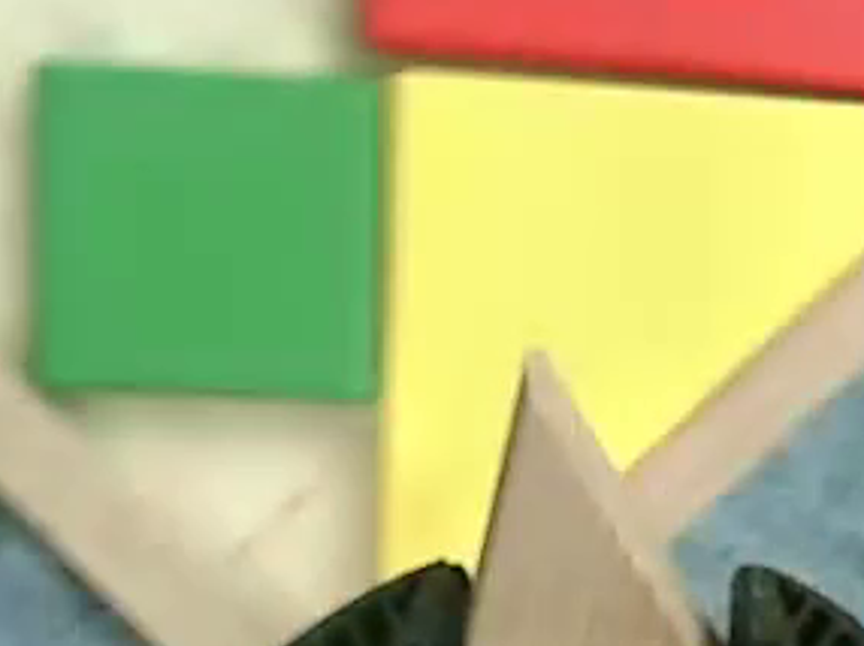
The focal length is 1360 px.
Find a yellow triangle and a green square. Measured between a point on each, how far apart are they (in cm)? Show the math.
Yellow triangle: pixel (626, 230), depth ≈ 14.9 cm
Green square: pixel (203, 200), depth ≈ 14.1 cm
Gap in the image plane ≈ 4.4 cm
Depth gap = 14.9 − 14.1 = 0.8 cm
Distance = √(gap in the image plane² + depth gap²) = √(4.4² + 0.8²) = 4.5 cm
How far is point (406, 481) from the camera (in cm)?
14.8
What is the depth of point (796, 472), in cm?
16.4
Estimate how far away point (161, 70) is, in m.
0.14
